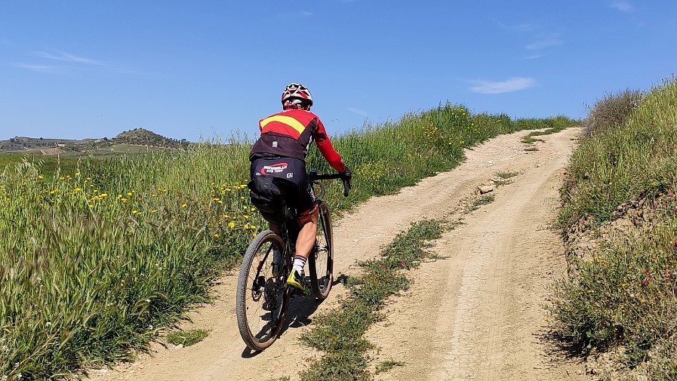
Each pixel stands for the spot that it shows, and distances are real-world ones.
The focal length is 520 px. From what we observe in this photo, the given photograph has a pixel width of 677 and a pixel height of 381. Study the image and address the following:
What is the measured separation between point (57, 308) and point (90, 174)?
192 inches

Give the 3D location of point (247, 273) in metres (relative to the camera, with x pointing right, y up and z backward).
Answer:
(-0.82, -0.76, -4.88)

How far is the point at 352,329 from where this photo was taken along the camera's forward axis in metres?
5.40

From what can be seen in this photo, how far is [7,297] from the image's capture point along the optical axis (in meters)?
4.80

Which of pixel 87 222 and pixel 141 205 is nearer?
pixel 87 222

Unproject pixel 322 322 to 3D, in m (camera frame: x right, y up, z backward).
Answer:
(-0.16, -1.42, -5.67)

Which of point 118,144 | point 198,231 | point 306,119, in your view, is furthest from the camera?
point 118,144

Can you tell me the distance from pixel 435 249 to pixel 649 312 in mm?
4486

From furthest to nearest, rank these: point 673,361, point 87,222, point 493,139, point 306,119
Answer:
point 493,139
point 87,222
point 306,119
point 673,361

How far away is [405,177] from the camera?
14061 millimetres

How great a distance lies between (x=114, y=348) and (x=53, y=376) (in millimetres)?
610

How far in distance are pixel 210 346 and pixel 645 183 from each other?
5733mm

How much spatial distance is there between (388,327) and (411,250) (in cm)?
268

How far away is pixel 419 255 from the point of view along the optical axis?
7889 mm

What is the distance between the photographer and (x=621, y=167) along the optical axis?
24.8ft

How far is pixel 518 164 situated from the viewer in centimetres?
1553

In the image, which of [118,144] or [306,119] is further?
[118,144]

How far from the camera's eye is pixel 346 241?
9019 mm

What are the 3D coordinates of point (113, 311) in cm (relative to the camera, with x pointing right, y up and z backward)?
(-222, -121, -542)

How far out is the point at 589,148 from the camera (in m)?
9.94

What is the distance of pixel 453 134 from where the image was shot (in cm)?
1911

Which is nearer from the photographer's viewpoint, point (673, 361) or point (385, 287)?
point (673, 361)

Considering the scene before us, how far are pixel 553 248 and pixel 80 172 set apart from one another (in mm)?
7720
